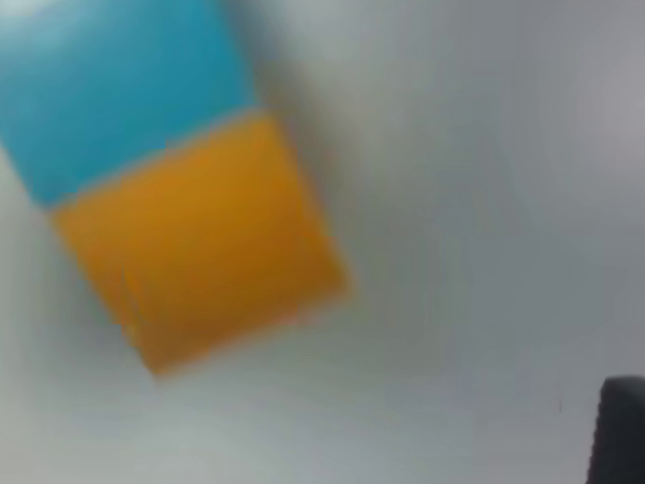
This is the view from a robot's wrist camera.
Q1. In the end effector's frame, what is the left/right and up/down move toward the sky-blue cube @ (x=99, y=63)? Reply in plain English.
A1. 2.1cm to the left and 4.7cm up in the end effector's frame.

Q2. What is the full left/right, up/down, forward/back move of the jaws toward the orange cube @ (x=195, y=244)? Answer in a sentence.
A2. I'd say 0.6cm to the left, 1.6cm up and 3.0cm forward.

Q3. How far forward, along the gripper's axis, is the sky-blue cube @ (x=99, y=63) from the tips of the jaws? Tell me briefly.
A3. Looks like 3.2cm.

